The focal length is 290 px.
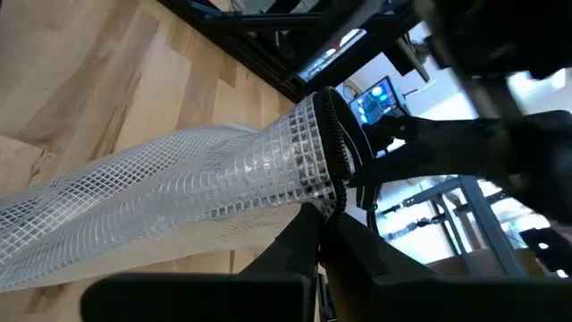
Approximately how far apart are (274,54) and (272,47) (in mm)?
16

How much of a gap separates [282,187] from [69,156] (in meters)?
0.233

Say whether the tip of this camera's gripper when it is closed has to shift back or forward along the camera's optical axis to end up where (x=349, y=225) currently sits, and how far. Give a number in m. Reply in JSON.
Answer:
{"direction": "back", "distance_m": 0.030}

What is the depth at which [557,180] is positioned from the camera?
0.131 m

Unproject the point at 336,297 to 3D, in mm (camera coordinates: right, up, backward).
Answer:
(13, -35, -75)

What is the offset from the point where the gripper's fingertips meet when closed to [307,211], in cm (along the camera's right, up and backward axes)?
(-0.4, 0.4, 1.9)

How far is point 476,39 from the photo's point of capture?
0.128 m

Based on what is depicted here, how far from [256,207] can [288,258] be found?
0.050 metres

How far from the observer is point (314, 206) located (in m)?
0.096

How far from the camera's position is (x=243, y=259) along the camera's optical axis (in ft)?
1.077

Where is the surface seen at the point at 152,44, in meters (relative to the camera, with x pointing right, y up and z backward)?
(-0.183, 0.161, -0.386)

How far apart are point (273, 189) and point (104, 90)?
0.925ft

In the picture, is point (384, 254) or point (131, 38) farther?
point (131, 38)

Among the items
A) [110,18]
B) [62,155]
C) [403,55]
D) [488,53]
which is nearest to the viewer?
[488,53]

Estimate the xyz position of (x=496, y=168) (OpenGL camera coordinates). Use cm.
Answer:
(10.0, -0.2, -13.8)

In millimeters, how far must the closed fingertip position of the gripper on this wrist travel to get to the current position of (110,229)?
101

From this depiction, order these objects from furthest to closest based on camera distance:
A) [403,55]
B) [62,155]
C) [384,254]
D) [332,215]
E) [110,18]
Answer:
[403,55] > [110,18] > [62,155] > [332,215] > [384,254]

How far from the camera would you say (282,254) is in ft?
0.209

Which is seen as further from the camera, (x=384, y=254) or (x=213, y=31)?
(x=213, y=31)

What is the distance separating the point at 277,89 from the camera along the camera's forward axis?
0.590m

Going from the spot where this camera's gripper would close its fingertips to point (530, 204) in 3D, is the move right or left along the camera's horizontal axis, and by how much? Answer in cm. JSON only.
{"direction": "right", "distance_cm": 10.5}

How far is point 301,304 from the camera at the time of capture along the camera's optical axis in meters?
0.035

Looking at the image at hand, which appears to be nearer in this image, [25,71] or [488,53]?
[488,53]

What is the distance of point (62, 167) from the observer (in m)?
0.237

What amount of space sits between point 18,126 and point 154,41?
8.52 inches

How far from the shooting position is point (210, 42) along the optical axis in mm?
497

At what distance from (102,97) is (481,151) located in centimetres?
33.0
